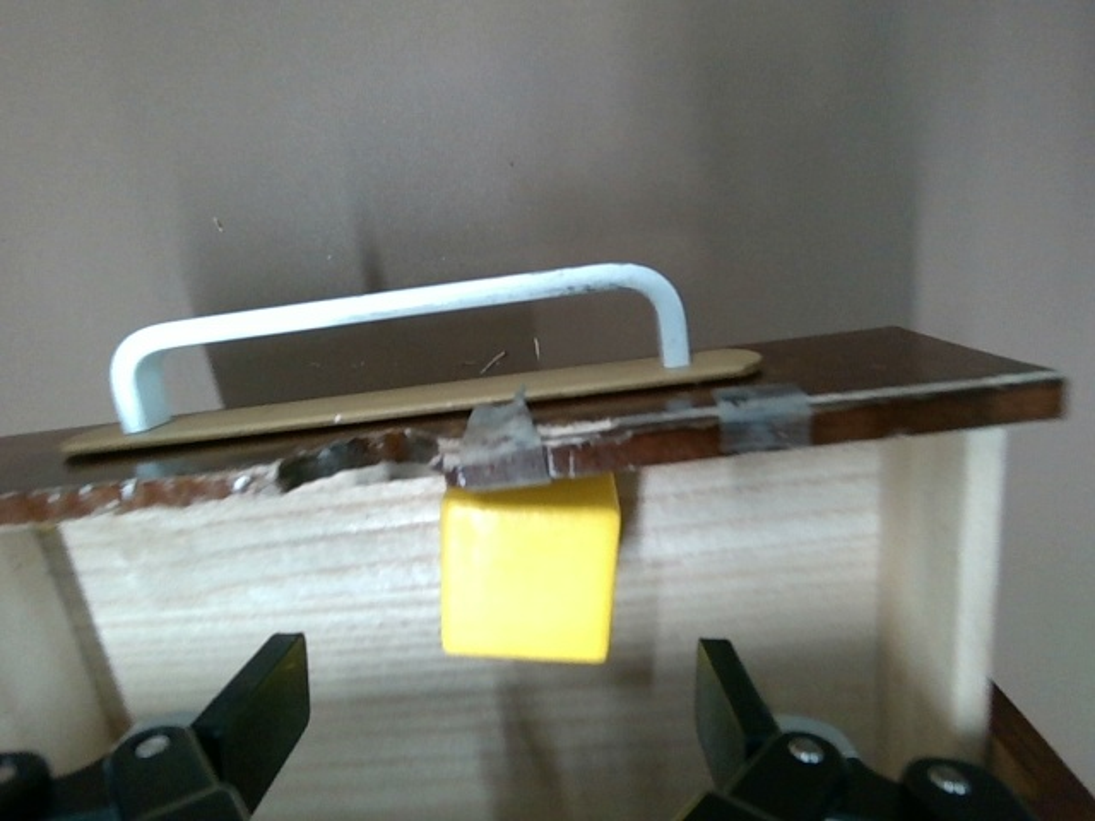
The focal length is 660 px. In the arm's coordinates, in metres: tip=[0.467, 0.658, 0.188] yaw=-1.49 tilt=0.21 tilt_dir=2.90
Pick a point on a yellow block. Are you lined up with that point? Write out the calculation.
Yellow block: pixel (531, 551)
Where the gripper would land: (519, 590)
Gap right in the picture ~ 0.004 m
Gap up in the picture ~ 0.014 m
Picture right, in the arm's axes = (cos(yaw), sin(yaw)) = (cos(-1.49), sin(-1.49)) = (0.081, -0.997)
Picture up, in the arm's axes = (-sin(yaw), cos(yaw)) = (0.997, 0.081)
Move = gap right * picture right + gap up * picture up = 0.004 * (0.081, -0.997) + 0.014 * (0.997, 0.081) = (0.014, -0.003) m
Target = tip + move = (0.467, 0.658) + (0.014, -0.003) = (0.481, 0.655) m
Length of the move = sqrt(0.014**2 + (-0.003)**2) = 0.014 m
Lined up (within 0.02 m)? 0.014 < 0.02, so yes
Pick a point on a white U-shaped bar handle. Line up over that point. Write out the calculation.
White U-shaped bar handle: pixel (139, 389)
Where the gripper would land: (519, 590)
Gap right in the picture ~ -0.115 m
Gap up in the picture ~ 0.054 m
Picture right, in the arm's axes = (cos(yaw), sin(yaw)) = (cos(-1.49), sin(-1.49)) = (0.081, -0.997)
Picture up, in the arm's axes = (-sin(yaw), cos(yaw)) = (0.997, 0.081)
Move = gap right * picture right + gap up * picture up = -0.115 * (0.081, -0.997) + 0.054 * (0.997, 0.081) = (0.045, 0.119) m
Target = tip + move = (0.467, 0.658) + (0.045, 0.119) = (0.512, 0.777) m
Length of the move = sqrt(0.045**2 + 0.119**2) = 0.127 m
Already lined up (within 0.02 m)? 0.127 >= 0.02, so no
